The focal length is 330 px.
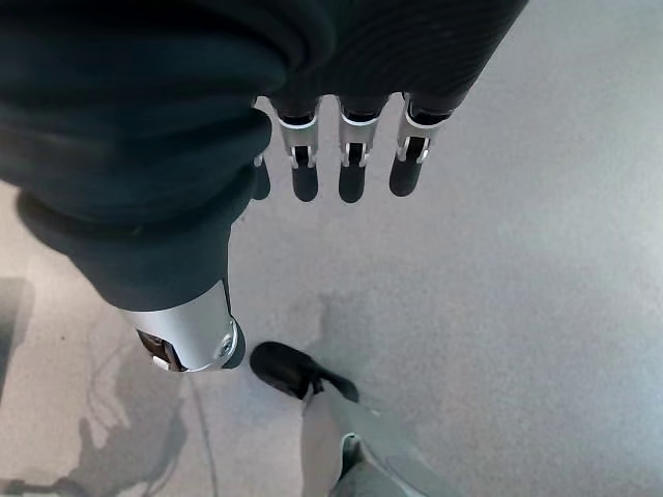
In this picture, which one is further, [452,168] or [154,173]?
[452,168]

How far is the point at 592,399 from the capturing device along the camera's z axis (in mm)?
561

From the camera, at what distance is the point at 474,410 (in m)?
0.558

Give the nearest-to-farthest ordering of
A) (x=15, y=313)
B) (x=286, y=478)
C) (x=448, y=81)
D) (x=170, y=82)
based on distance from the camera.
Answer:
(x=170, y=82) → (x=448, y=81) → (x=286, y=478) → (x=15, y=313)

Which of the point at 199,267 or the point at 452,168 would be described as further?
the point at 452,168

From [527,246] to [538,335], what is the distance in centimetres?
16.7

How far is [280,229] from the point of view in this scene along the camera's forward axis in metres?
0.643

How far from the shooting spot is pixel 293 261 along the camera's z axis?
626 mm

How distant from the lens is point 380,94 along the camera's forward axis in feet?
0.315

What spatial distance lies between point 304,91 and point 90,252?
0.074 metres

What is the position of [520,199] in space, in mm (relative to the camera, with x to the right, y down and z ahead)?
(410, -128, 655)

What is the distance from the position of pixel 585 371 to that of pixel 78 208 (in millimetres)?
754

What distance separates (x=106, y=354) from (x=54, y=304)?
0.142 metres

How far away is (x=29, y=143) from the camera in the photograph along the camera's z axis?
2.40 inches

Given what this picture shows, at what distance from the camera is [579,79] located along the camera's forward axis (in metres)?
0.725

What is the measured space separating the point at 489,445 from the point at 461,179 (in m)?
0.490

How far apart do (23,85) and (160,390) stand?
23.78 inches

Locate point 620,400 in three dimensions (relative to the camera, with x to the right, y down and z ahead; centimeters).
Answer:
(52.7, 23.7, 56.0)

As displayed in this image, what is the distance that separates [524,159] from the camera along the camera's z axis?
2.226 ft

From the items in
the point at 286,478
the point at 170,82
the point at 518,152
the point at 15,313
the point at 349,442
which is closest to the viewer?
the point at 170,82

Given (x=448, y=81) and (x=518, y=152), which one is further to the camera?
(x=518, y=152)

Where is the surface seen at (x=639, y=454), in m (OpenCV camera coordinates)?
(0.547, 0.322, 0.538)

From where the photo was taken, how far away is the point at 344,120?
0.160m
